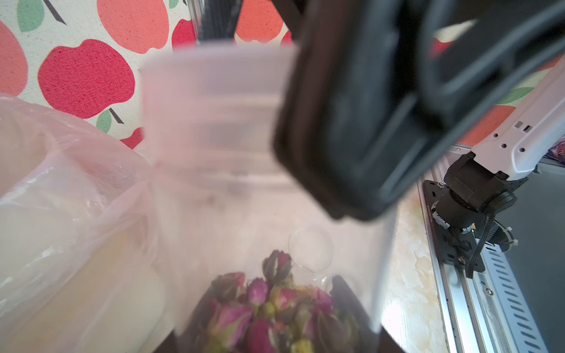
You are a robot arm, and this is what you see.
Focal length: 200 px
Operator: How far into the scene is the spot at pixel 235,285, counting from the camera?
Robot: 24.9 centimetres
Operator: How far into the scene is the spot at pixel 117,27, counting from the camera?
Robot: 46.2 centimetres
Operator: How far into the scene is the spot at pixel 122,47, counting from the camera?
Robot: 48.2 centimetres
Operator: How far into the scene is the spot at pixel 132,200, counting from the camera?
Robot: 17.3 centimetres
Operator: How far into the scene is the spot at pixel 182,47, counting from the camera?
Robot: 63.6 centimetres
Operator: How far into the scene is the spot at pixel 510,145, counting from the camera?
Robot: 28.1 centimetres
